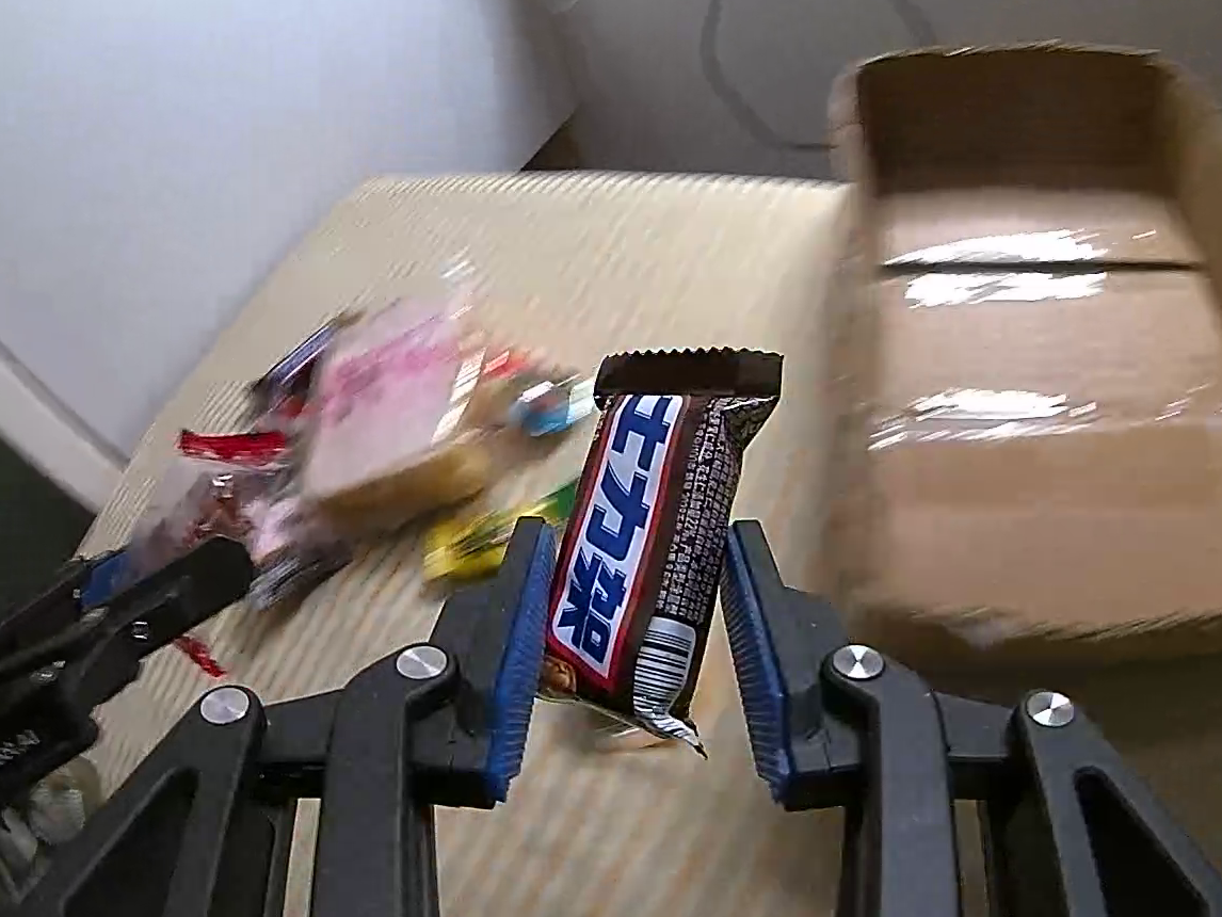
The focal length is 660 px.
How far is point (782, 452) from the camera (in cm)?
23.2
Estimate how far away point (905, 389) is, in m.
0.23
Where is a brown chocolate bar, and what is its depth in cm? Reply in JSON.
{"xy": [646, 533], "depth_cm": 11.3}
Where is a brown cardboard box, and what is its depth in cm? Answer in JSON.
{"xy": [1114, 432], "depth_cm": 18.2}
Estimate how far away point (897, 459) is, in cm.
20.9
